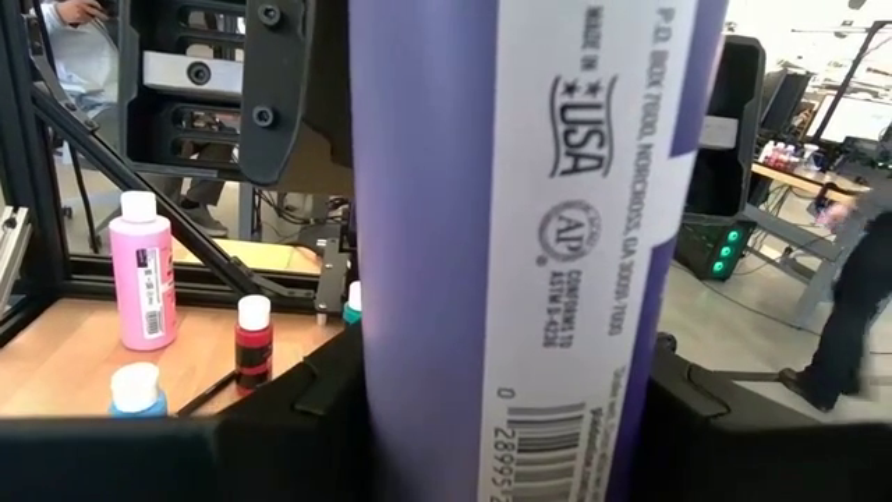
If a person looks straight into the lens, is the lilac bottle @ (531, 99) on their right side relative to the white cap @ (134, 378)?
no
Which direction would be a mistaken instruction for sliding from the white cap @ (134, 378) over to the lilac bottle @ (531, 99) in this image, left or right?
left
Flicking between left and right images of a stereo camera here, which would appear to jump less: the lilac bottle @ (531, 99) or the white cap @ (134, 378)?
the white cap
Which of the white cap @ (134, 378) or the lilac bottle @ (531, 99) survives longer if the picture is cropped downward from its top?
the white cap
